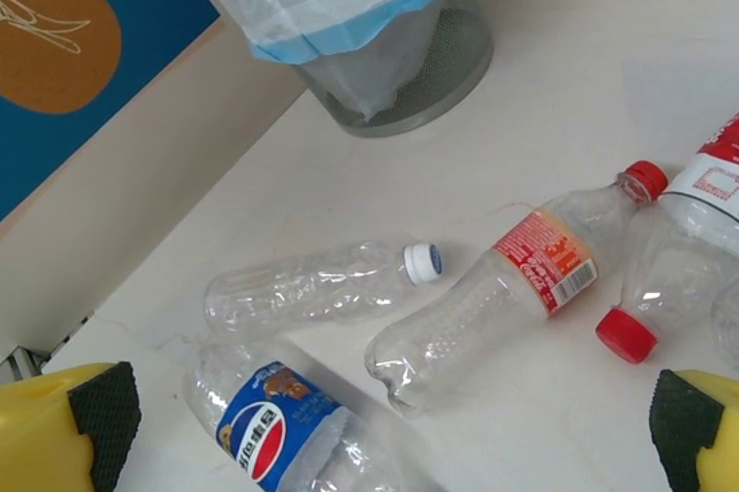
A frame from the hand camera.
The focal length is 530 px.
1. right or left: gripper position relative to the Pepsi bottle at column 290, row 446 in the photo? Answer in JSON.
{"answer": "right"}
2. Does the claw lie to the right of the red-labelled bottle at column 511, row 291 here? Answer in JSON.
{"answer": false}
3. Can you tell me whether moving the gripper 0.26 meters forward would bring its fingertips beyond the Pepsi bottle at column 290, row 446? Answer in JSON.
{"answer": true}
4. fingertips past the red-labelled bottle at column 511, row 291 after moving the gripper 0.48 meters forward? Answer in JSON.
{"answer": true}
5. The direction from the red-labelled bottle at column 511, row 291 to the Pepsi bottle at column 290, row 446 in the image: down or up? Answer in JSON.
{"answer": "down"}
